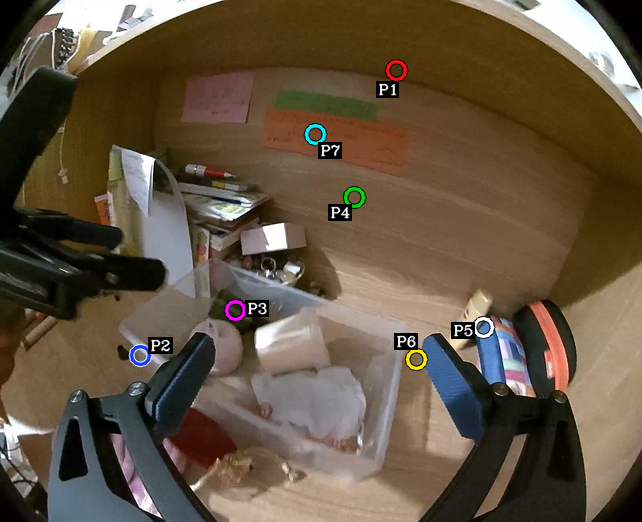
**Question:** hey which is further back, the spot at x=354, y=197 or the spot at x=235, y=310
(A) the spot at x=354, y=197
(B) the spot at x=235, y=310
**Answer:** (A) the spot at x=354, y=197

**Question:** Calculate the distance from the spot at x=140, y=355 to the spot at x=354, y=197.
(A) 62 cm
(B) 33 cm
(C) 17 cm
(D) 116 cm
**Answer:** (B) 33 cm

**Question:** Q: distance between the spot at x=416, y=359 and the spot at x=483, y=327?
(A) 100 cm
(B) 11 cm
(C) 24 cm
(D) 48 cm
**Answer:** (B) 11 cm

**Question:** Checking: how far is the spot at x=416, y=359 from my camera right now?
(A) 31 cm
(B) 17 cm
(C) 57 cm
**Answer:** (A) 31 cm

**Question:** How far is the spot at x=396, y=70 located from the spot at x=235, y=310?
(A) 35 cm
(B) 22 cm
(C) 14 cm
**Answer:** (A) 35 cm

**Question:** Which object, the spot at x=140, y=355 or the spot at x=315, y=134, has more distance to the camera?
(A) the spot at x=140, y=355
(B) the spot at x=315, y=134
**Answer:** (B) the spot at x=315, y=134

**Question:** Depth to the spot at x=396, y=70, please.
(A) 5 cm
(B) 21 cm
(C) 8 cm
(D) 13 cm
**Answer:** (B) 21 cm

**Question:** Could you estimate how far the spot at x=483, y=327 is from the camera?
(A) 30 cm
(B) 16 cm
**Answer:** (A) 30 cm

